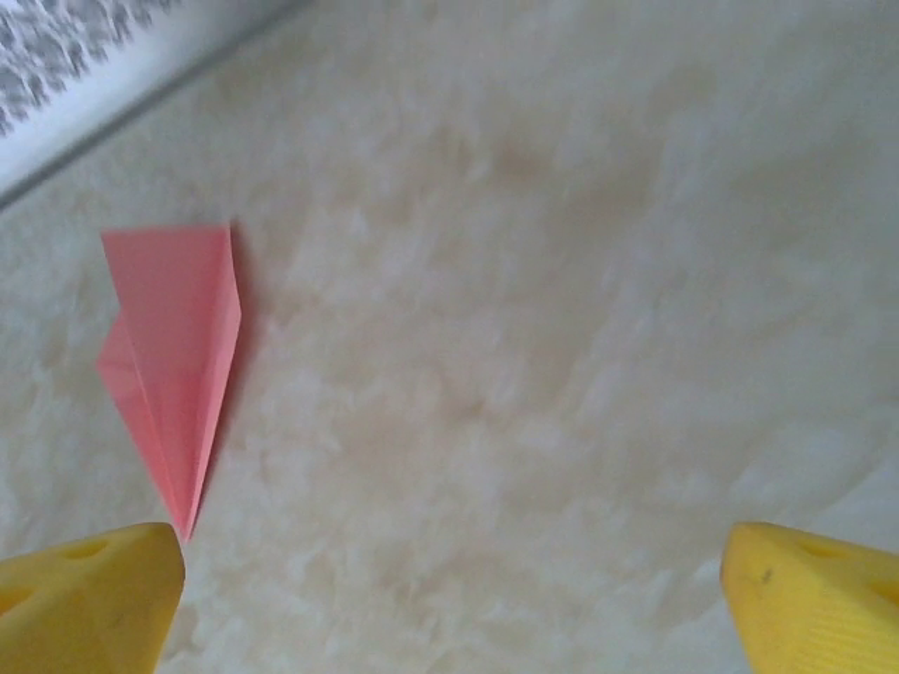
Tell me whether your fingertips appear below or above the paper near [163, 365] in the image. below
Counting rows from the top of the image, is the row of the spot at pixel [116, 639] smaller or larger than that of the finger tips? larger
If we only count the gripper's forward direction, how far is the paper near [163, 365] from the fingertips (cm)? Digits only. 23.2
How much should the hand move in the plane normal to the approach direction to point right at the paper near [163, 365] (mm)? left by 176, down by 88
